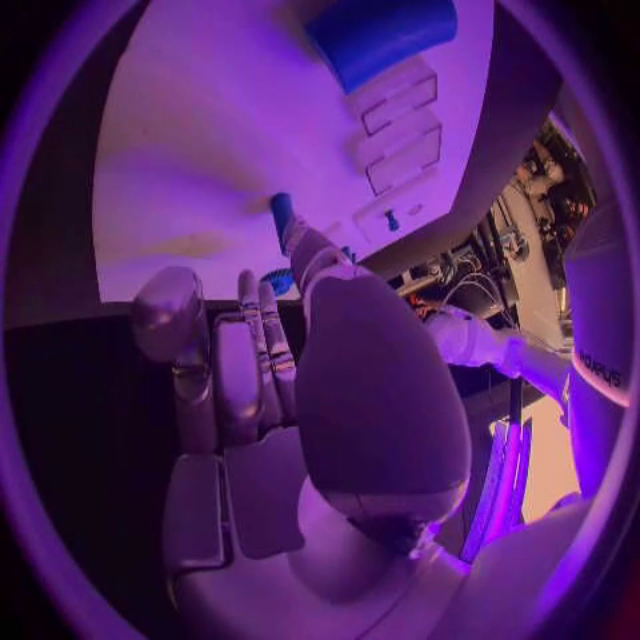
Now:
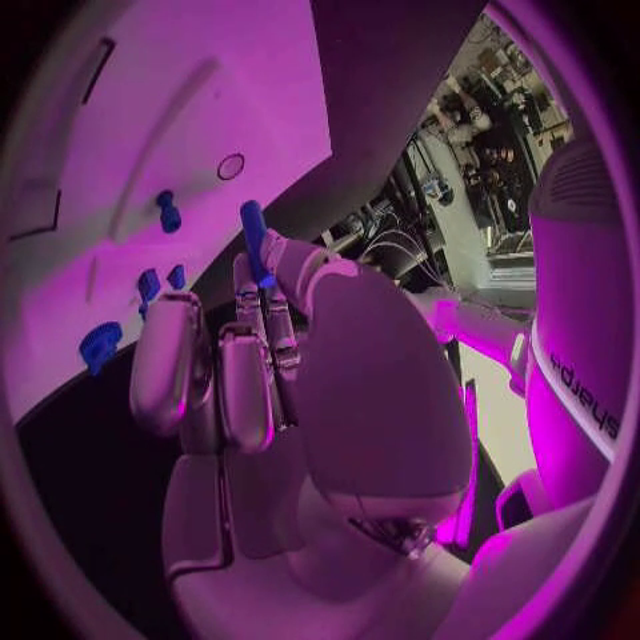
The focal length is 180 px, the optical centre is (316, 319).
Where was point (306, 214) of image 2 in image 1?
[417, 246]
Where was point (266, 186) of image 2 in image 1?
[415, 221]
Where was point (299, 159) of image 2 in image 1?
[434, 210]
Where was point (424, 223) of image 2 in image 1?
[501, 272]
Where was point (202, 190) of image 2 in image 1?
[398, 213]
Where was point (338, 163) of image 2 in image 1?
[449, 215]
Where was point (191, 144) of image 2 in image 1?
[411, 191]
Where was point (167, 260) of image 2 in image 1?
[355, 244]
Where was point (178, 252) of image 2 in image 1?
[361, 242]
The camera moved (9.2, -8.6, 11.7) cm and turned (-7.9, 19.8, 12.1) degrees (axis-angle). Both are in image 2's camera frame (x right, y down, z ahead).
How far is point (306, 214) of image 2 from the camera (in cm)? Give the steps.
Same point in image 1: (417, 246)
Lens distortion: too large to triangulate
Depth by eye ≈ 32.8 cm
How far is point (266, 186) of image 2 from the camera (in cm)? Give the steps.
Same point in image 1: (415, 221)
Lens distortion: too large to triangulate
Depth by eye ≈ 16.5 cm
